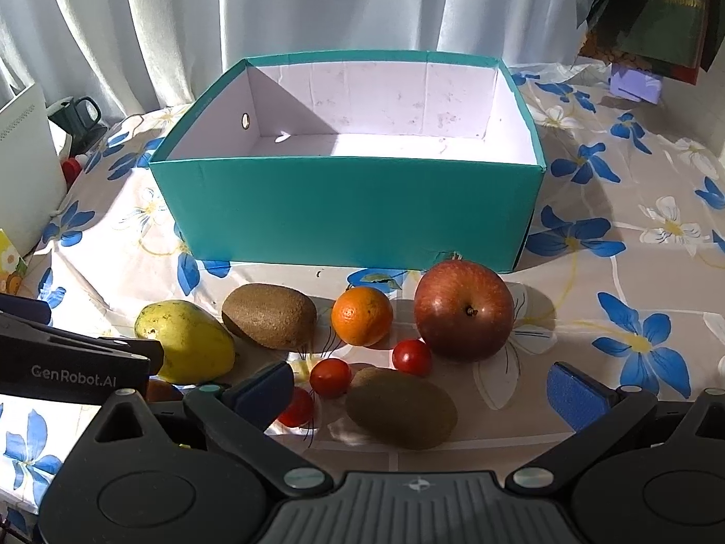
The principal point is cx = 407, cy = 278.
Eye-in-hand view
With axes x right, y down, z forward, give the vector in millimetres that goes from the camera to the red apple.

(28, 28, 237)

